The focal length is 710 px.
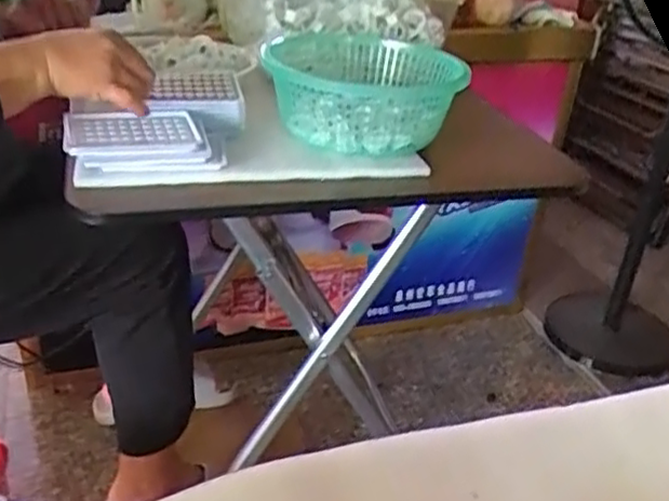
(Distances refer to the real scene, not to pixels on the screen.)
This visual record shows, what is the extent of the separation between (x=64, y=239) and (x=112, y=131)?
0.418ft

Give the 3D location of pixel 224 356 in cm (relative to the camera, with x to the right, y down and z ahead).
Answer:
(-23.3, 22.5, 150.9)

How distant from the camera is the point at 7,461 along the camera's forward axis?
1.335 meters

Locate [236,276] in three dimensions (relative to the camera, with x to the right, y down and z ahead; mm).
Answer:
(-195, 53, 1417)

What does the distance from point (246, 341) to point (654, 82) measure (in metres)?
1.735

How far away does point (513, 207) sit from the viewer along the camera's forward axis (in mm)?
1638

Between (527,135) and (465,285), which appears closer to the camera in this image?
(527,135)

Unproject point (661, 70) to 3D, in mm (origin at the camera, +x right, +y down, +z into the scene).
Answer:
(1096, -602, 2387)

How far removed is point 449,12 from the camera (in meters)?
1.018

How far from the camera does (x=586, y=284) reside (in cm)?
174.9

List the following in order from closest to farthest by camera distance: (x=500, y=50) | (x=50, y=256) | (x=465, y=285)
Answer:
(x=50, y=256), (x=500, y=50), (x=465, y=285)

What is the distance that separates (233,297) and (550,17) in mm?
891

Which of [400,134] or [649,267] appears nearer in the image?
[400,134]

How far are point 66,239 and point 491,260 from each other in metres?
1.157

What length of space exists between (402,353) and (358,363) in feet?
0.511

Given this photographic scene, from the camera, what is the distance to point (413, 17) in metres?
1.005

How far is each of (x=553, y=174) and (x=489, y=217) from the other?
0.336 m

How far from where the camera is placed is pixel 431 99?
0.802 meters

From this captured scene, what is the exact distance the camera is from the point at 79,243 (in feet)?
2.491

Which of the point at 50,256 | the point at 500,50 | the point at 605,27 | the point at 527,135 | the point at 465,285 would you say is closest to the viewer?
the point at 50,256

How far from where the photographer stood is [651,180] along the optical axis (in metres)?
1.487

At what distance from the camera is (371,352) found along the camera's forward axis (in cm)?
154.8

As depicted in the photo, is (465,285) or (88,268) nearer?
(88,268)
